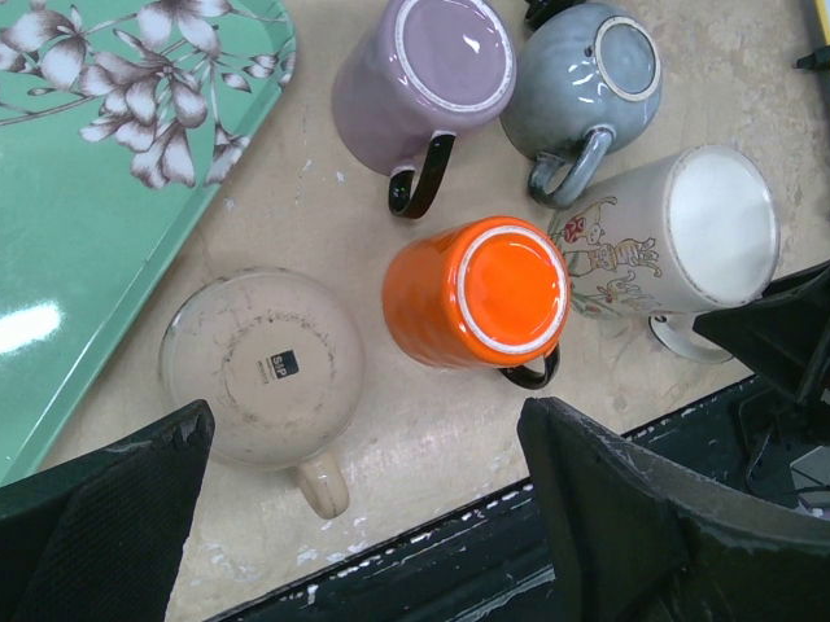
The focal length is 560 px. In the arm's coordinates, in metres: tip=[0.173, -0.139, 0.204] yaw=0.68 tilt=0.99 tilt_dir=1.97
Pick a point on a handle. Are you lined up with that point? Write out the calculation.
Handle: pixel (409, 206)
Going straight down, the gripper lands at: (295, 394)
Offset right in the image ≈ 0.075 m
Offset up in the image ≈ 0.108 m
Image right, in the arm's axes = (cos(yaw), sin(yaw)) = (cos(0.68), sin(0.68)) = (0.778, 0.629)
Image up, in the arm's axes = (-sin(yaw), cos(yaw)) = (-0.629, 0.778)
Move = offset right × image right + offset up × image up = 0.075 × (0.778, 0.629) + 0.108 × (-0.629, 0.778) = (-0.010, 0.131) m
Goal = tip + move = (0.173, -0.139) + (-0.010, 0.131) = (0.163, -0.008) m
Distance to move = √((-0.010)² + 0.131²) = 0.131 m
Lined up (within 0.02 m)? 0.131 ≥ 0.02, so no
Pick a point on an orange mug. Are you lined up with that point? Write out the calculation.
Orange mug: pixel (477, 292)
Going straight down, the gripper lands at: (295, 394)
Offset right in the image ≈ 0.096 m
Offset up in the image ≈ 0.051 m
Image right, in the arm's axes = (cos(yaw), sin(yaw)) = (cos(0.68), sin(0.68)) = (0.778, 0.629)
Image up, in the arm's axes = (-sin(yaw), cos(yaw)) = (-0.629, 0.778)
Move = offset right × image right + offset up × image up = 0.096 × (0.778, 0.629) + 0.051 × (-0.629, 0.778) = (0.043, 0.100) m
Goal = tip + move = (0.173, -0.139) + (0.043, 0.100) = (0.216, -0.039) m
Distance to move = √(0.043² + 0.100²) = 0.109 m
Lined up (within 0.02 m)? 0.109 ≥ 0.02, so no
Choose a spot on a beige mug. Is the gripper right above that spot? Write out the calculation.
Beige mug: pixel (260, 355)
Going straight down, the gripper lands at: (295, 394)
Offset right in the image ≈ -0.016 m
Offset up in the image ≈ 0.017 m
Image right, in the arm's axes = (cos(yaw), sin(yaw)) = (cos(0.68), sin(0.68)) = (0.778, 0.629)
Image up, in the arm's axes = (-sin(yaw), cos(yaw)) = (-0.629, 0.778)
Move = offset right × image right + offset up × image up = -0.016 × (0.778, 0.629) + 0.017 × (-0.629, 0.778) = (-0.023, 0.003) m
Goal = tip + move = (0.173, -0.139) + (-0.023, 0.003) = (0.150, -0.136) m
Distance to move = √((-0.023)² + 0.003²) = 0.023 m
Lined up (within 0.02 m)? 0.023 ≥ 0.02, so no
